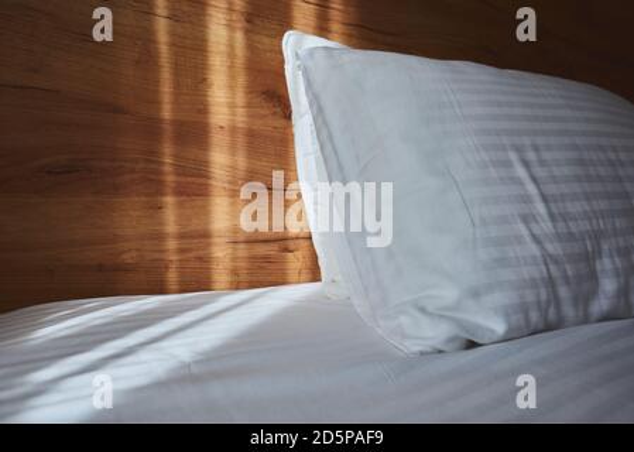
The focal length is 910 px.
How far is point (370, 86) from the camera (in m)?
1.324
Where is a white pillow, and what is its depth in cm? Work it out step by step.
Location: (311, 156)
Opposite edges: (291, 31), (331, 297)
Size in pixels = √((331 - 291)² + (297 - 31)²) = 269 px
Physical size ≈ 46.0 cm
Depth = focal length · physical size / size in pixels = 910 · 46.0 / 269 = 155.6 cm
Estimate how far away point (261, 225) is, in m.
1.703
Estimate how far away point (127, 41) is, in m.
1.577
